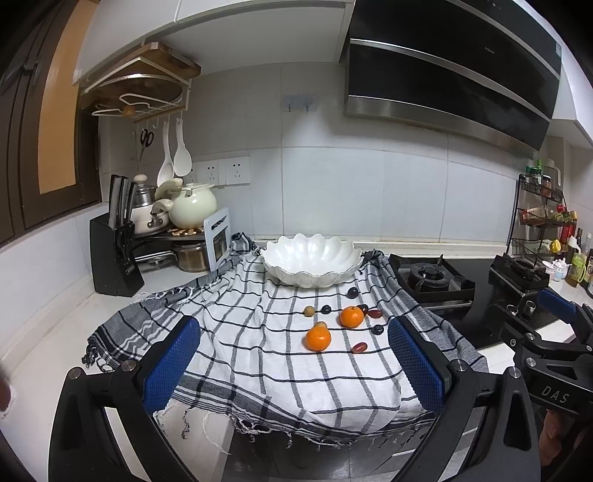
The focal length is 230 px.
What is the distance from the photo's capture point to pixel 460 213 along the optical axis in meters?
0.694

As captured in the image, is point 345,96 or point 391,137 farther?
point 391,137

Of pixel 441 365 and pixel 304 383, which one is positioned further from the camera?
pixel 304 383

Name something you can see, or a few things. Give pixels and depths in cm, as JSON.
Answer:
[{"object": "kettle", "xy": [193, 206], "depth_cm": 60.4}, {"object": "knife block", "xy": [115, 256], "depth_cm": 45.8}, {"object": "checked cloth", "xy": [259, 355], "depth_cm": 35.3}, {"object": "white scalloped bowl", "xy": [311, 259], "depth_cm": 71.2}, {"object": "gas hob", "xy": [432, 277], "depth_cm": 50.9}]

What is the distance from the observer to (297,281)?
530 millimetres

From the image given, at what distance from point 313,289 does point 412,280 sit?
25.8 centimetres

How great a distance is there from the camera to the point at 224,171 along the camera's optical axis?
2.319ft

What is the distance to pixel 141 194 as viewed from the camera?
1.953 feet

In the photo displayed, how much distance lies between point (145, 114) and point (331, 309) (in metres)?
0.808

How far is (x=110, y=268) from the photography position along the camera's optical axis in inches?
18.52

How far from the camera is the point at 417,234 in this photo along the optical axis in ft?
2.441

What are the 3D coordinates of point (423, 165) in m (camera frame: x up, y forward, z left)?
(0.297, 0.648, -0.445)

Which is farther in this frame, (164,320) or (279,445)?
(164,320)

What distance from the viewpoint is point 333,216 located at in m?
0.747

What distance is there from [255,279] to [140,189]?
0.475m

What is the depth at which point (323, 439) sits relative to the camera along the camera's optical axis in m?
0.277

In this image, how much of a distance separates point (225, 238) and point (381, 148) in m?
0.601

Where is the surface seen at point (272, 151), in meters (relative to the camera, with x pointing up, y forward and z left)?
(0.321, 0.679, 0.069)
